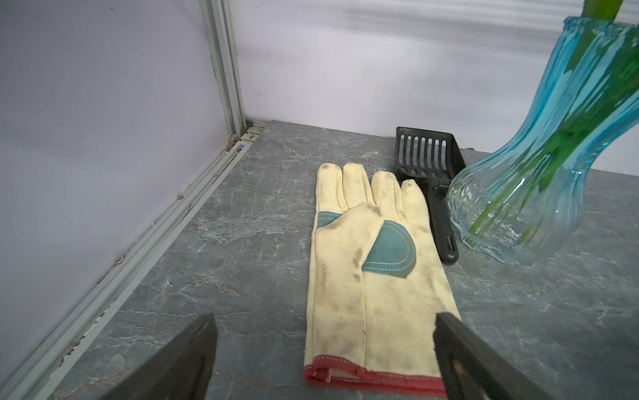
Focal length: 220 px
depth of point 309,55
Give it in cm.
38.2 centimeters
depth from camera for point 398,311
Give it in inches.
7.6 inches
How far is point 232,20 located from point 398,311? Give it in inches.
18.0 inches
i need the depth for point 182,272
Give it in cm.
21.8 centimeters
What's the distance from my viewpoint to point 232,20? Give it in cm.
36.9 centimeters
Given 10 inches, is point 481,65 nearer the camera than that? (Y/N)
N
